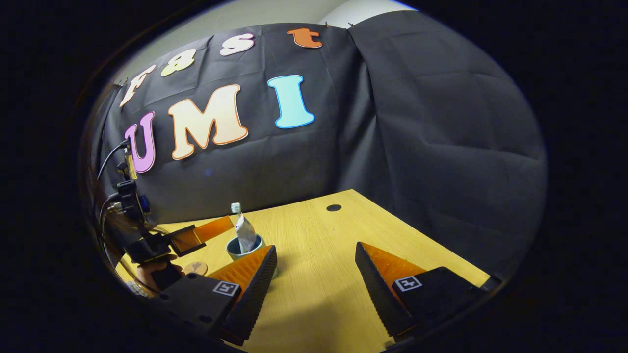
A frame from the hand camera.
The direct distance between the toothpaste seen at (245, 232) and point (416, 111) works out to 71 cm.
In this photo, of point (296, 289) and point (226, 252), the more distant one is point (226, 252).
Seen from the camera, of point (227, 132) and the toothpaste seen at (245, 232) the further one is point (227, 132).
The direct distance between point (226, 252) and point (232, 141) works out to 47 cm.
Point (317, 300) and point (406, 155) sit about 66 cm from each other.
